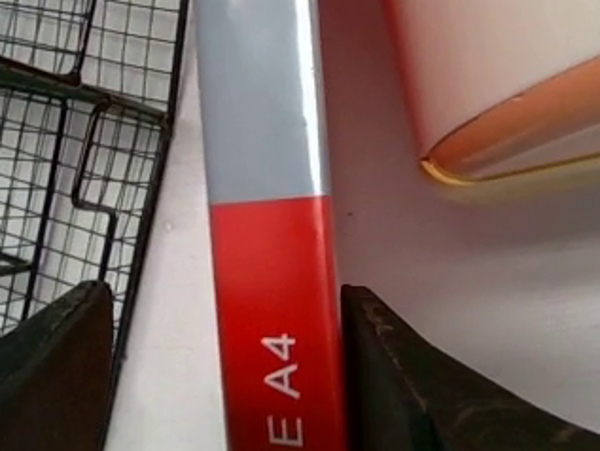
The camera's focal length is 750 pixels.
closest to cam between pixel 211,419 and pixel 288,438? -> pixel 288,438
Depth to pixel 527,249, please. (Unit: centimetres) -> 32.0
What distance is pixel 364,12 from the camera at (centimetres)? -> 33.7
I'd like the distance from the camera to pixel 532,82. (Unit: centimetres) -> 10.9
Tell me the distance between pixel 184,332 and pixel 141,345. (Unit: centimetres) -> 2.5
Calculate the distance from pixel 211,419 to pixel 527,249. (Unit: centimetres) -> 16.6
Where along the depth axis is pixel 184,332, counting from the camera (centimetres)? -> 36.2
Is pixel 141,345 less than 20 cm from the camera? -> no
